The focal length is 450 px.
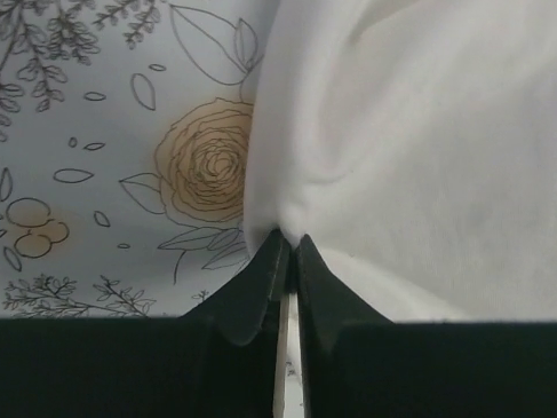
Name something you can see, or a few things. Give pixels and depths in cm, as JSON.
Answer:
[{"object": "t-shirt", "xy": [452, 115], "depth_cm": 15.3}]

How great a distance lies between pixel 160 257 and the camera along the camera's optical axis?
5.39 inches

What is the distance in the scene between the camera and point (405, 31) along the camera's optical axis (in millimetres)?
130

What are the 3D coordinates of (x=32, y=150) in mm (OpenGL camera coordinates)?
(-58, 14, -107)

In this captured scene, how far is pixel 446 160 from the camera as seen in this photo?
6.35 inches

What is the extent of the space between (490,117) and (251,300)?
121 millimetres

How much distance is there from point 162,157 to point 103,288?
44mm

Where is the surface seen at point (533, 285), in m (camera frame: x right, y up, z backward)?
(0.125, -0.038, -0.217)

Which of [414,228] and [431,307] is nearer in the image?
[414,228]

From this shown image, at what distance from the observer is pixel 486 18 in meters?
0.14

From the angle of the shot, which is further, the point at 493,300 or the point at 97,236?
the point at 493,300

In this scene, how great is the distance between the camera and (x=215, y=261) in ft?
0.48

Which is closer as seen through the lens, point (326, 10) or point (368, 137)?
point (326, 10)

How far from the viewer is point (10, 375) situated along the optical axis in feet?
0.10

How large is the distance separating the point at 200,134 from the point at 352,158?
1.93 inches

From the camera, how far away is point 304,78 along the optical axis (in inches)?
4.75

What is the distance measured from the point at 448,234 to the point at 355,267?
4.4 centimetres

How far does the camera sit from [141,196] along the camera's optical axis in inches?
4.88
